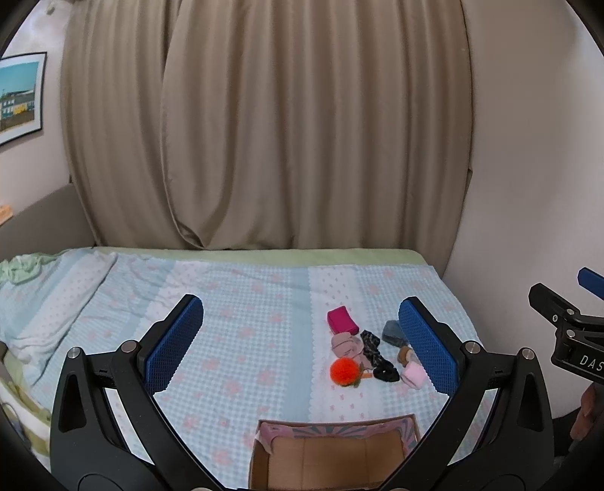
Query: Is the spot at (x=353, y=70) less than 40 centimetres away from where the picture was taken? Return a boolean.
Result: False
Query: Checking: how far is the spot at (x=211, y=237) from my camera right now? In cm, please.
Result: Maybe 103.3 centimetres.
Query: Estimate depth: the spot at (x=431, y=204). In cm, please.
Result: Its depth is about 92.4 centimetres.
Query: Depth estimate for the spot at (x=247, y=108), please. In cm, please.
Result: I'd estimate 79.1 centimetres.
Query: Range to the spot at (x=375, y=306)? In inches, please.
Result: Close to 28.7 inches.
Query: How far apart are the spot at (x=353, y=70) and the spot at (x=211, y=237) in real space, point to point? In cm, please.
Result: Best guess: 94.5 centimetres.
